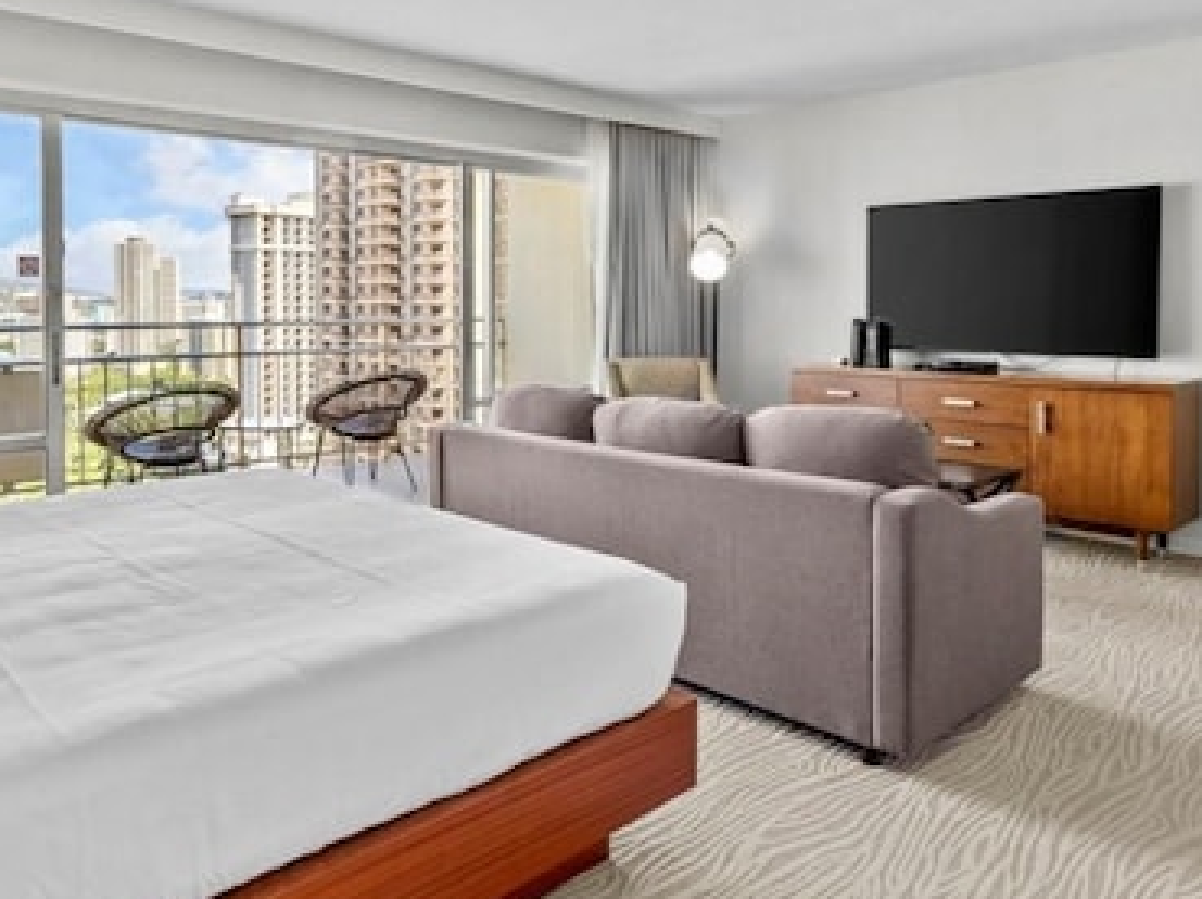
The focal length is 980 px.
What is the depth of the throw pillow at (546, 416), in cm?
335.9
